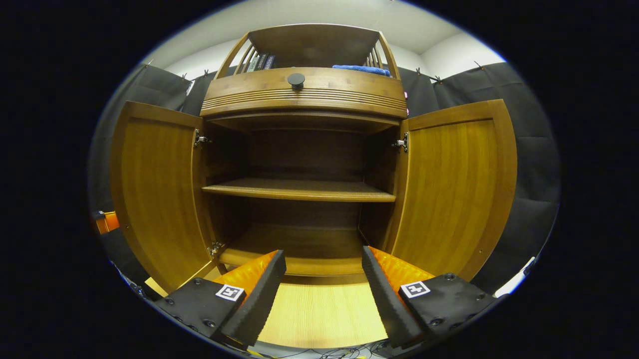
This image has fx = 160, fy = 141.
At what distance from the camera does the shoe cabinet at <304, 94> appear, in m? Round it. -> Roughly 0.35 m from the viewpoint.
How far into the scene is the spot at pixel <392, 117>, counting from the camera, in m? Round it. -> The spot at pixel <392, 117> sits about 0.37 m away.
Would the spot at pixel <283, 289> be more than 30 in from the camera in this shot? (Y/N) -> N
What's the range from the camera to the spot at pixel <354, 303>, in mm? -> The depth is 369 mm.
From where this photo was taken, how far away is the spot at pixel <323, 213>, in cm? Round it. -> Roughly 80 cm from the viewpoint.
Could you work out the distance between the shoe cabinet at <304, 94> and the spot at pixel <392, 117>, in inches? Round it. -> About 9 in, straight-line.
